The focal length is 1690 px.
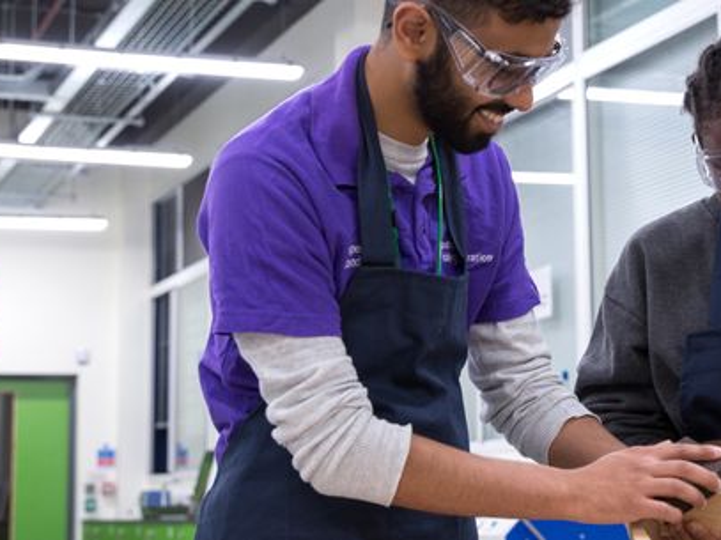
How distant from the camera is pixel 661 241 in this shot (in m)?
1.79

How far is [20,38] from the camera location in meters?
13.3

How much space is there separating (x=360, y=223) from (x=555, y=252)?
6.28 meters

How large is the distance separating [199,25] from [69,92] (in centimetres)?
173

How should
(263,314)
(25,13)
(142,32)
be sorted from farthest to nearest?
(25,13)
(142,32)
(263,314)

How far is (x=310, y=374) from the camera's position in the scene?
1.43m

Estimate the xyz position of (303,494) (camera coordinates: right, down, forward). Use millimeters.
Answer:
(-50, 201, 1527)

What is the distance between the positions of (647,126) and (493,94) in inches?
213

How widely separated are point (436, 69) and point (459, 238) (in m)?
0.20

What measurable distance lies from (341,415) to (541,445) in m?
0.35

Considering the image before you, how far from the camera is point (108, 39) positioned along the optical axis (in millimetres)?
10125

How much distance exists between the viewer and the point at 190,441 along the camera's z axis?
13961 millimetres

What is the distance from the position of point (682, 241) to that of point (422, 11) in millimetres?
434

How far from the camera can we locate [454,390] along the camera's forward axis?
1.64m

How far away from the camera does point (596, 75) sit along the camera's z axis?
731 cm

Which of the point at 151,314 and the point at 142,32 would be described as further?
the point at 151,314

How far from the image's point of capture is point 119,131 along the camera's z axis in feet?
47.6

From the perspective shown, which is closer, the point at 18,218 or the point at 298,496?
the point at 298,496

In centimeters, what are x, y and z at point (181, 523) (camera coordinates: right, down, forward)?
(-111, 158, 1078)

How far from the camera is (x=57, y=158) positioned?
38.8ft

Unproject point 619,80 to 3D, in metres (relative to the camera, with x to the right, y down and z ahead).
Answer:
(1.10, -0.81, 7.15)

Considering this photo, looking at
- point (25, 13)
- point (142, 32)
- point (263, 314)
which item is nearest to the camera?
point (263, 314)
